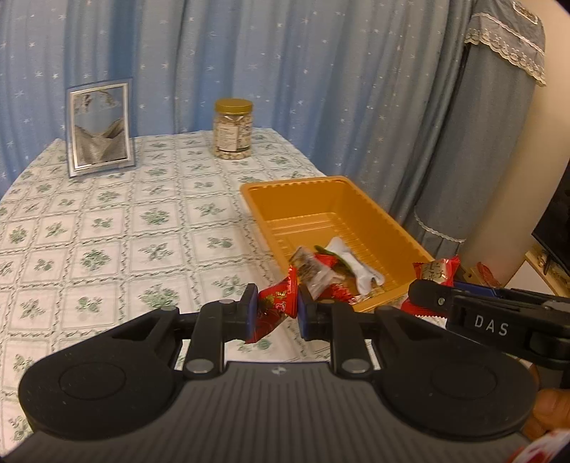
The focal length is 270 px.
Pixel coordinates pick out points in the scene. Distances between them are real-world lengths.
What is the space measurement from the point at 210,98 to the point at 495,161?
1256mm

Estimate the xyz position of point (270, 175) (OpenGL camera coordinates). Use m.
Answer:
(-0.017, 0.114, -0.594)

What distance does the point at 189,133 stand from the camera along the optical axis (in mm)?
763

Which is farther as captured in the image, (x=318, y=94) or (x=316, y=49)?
(x=318, y=94)

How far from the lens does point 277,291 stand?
0.142 metres

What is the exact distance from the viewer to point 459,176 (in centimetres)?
102.7

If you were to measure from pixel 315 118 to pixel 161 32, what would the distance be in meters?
0.674

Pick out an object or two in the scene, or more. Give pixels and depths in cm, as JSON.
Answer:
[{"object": "orange plastic tray", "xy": [320, 213], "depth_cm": 49.8}, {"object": "small red foil snack packet", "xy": [276, 309], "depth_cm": 13.8}, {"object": "gold-lidded jar", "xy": [233, 129], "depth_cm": 59.2}, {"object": "white cloth", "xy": [106, 232], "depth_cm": 37.9}]

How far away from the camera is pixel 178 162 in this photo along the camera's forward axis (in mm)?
595

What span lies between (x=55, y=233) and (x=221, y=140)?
1.400 feet

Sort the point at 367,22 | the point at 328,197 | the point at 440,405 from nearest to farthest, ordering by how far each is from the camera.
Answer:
the point at 440,405
the point at 328,197
the point at 367,22

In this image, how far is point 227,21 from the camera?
0.658 meters

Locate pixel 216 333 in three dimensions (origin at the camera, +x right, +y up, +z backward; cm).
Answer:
(-1.9, -3.4, -7.7)

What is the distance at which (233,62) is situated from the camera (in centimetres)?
74.1

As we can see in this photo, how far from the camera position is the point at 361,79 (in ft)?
2.846

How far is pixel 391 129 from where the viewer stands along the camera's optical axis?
116.8cm

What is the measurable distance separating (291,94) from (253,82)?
0.618 feet

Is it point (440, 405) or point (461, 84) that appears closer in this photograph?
point (440, 405)
